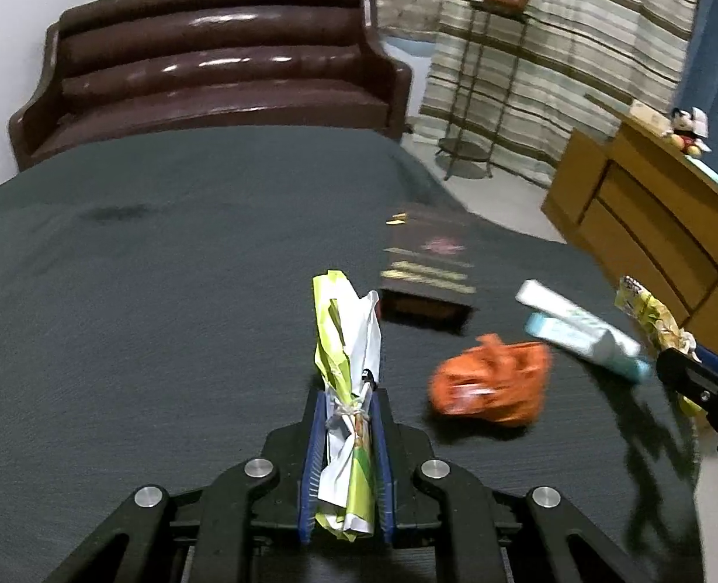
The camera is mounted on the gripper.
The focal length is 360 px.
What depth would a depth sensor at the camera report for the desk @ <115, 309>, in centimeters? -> 18.0 centimetres
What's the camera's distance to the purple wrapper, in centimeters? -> Purple wrapper not found
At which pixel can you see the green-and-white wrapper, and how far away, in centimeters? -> <346, 344>, 12.0 centimetres
